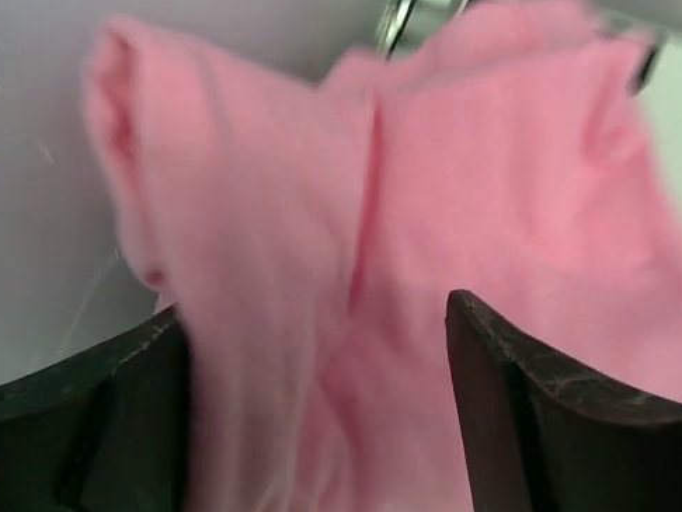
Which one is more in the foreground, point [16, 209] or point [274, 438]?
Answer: Point [274, 438]
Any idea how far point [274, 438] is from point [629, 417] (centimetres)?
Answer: 9.7 centimetres
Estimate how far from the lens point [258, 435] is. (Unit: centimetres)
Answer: 13.8 centimetres
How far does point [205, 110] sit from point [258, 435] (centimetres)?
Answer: 8.7 centimetres
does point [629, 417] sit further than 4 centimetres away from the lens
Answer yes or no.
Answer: Yes
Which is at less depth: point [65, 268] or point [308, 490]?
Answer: Point [308, 490]
